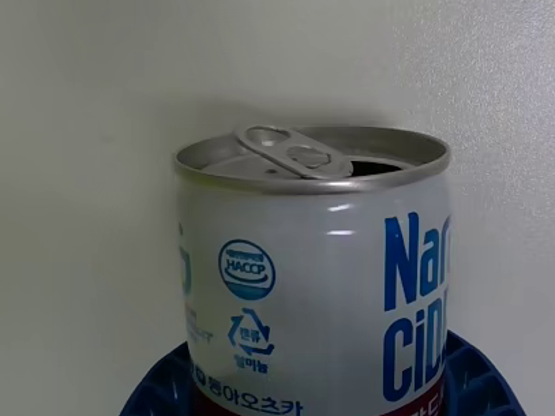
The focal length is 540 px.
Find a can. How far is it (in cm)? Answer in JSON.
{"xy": [317, 300], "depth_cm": 8.3}
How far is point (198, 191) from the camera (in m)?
0.09
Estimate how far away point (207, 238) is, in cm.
8.6
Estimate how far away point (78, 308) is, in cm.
14.6
